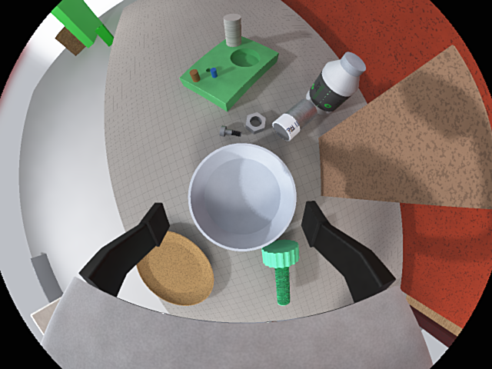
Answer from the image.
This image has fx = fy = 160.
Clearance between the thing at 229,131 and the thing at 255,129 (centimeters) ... 1.0 centimeters
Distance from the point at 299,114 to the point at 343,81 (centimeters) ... 7.4 centimeters
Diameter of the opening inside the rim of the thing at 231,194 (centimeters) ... 12.0 centimeters
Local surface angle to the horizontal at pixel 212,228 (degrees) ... 72°
